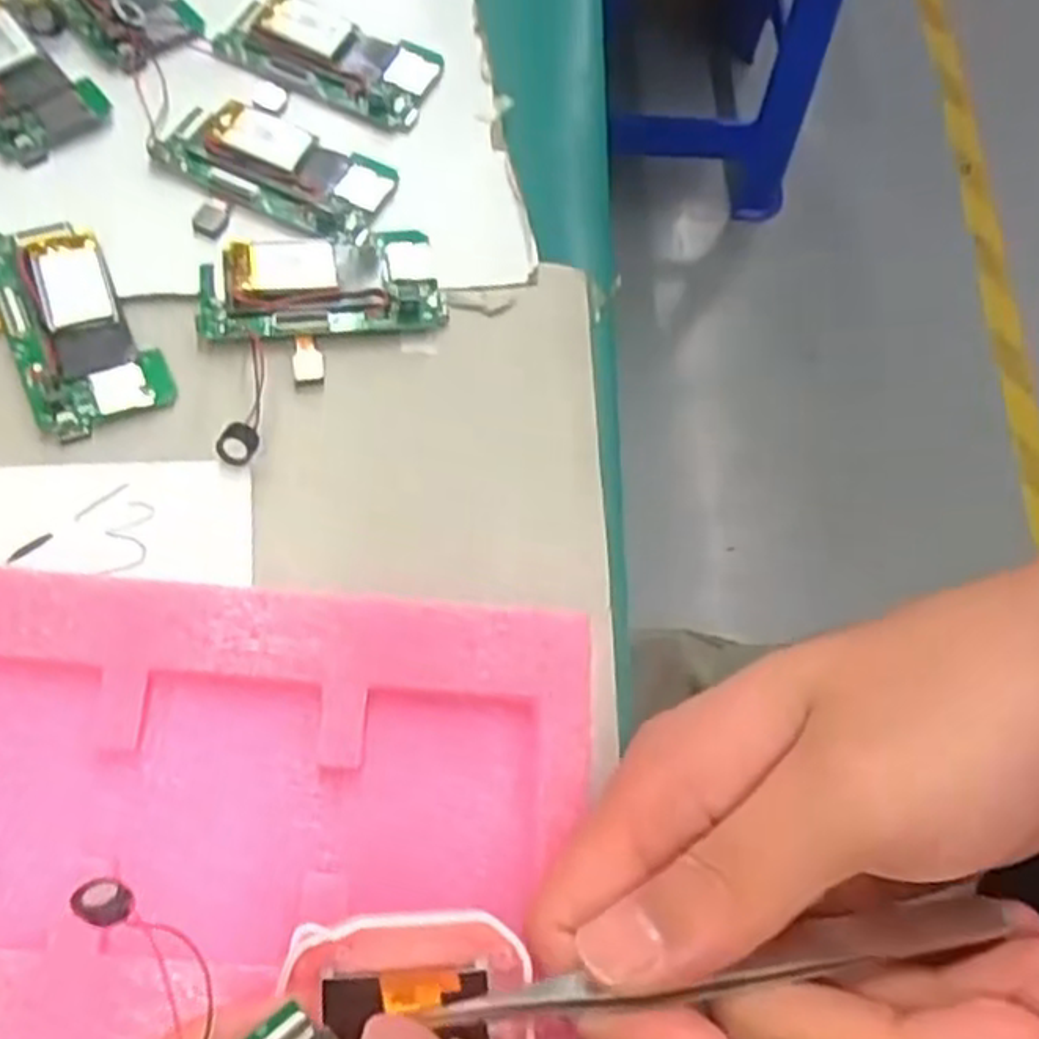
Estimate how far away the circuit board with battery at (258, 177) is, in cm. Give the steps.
Opposite edges: (177, 126), (378, 220)
Actual span: about 7.0 cm
Span in pixels = sqrt((378 - 177)^2 + (220 - 126)^2) = 222 px
Focal length: about 1010 px
Distance = focal length * actual span / span in pixels = 1010 * 7.0 / 222 = 31.8 cm
